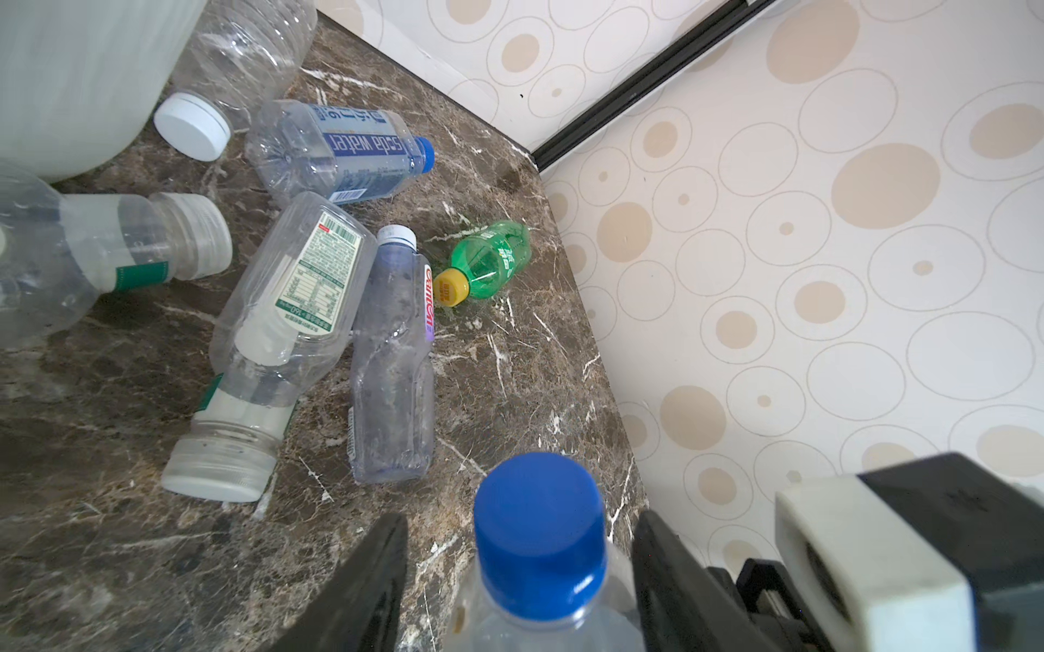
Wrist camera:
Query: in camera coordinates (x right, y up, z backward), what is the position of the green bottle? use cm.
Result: (-2.7, 6.7, -36.6)
